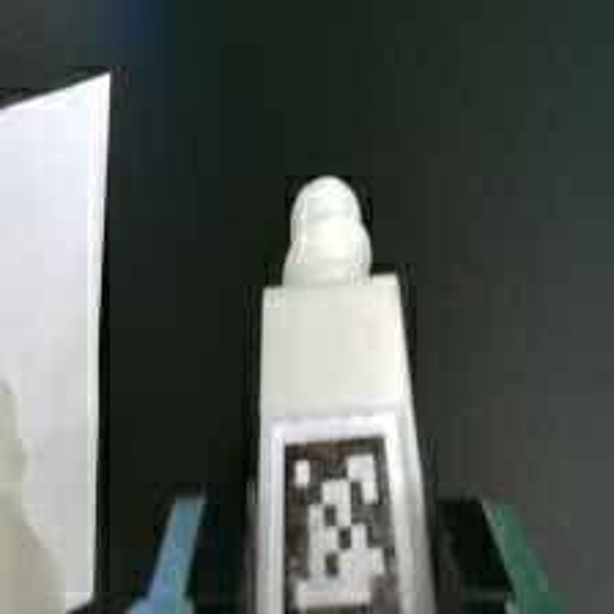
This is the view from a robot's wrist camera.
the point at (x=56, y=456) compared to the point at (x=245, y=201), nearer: the point at (x=56, y=456)
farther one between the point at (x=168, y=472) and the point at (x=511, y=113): the point at (x=511, y=113)
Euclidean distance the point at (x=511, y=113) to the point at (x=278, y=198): 85 mm
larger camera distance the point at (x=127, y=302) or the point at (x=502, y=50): the point at (x=502, y=50)
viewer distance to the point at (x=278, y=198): 147 mm
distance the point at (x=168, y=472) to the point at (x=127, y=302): 38 mm
